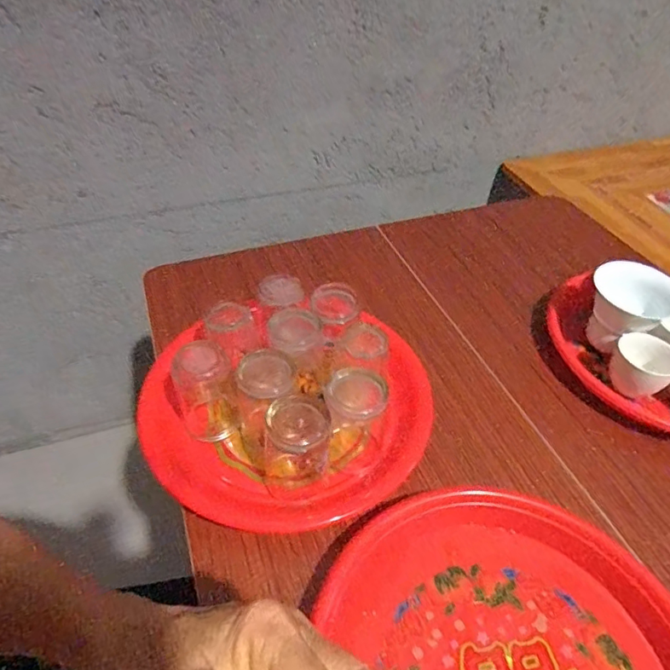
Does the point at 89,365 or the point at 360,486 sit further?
the point at 89,365

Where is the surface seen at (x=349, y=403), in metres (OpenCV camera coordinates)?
(0.011, 0.054, 0.389)

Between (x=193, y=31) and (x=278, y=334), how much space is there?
0.461 m

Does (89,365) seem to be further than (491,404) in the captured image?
Yes

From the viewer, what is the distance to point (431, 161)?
0.920 m

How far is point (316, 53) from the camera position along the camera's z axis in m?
0.736

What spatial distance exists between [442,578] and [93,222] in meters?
0.706

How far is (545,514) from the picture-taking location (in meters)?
0.387

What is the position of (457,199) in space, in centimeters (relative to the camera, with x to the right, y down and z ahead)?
(24.4, -27.1, 99.1)

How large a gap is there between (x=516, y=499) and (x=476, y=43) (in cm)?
72.4

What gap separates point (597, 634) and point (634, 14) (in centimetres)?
97.0

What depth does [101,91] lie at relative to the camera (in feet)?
2.152

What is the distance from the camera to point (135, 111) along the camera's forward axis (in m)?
0.689

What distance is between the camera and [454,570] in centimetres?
37.3

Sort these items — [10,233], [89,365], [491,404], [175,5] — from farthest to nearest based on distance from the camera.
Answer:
1. [89,365]
2. [10,233]
3. [175,5]
4. [491,404]

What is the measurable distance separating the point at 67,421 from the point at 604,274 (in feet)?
3.301

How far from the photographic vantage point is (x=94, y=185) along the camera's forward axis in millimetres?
742

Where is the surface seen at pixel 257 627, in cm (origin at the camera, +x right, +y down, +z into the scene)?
(-3.0, 11.6, 19.6)

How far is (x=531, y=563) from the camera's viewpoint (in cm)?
37.8

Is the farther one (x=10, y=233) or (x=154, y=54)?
(x=10, y=233)

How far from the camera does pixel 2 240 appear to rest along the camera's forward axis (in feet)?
2.451

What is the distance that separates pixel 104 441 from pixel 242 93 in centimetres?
78.0

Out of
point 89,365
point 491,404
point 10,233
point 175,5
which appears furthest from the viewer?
point 89,365
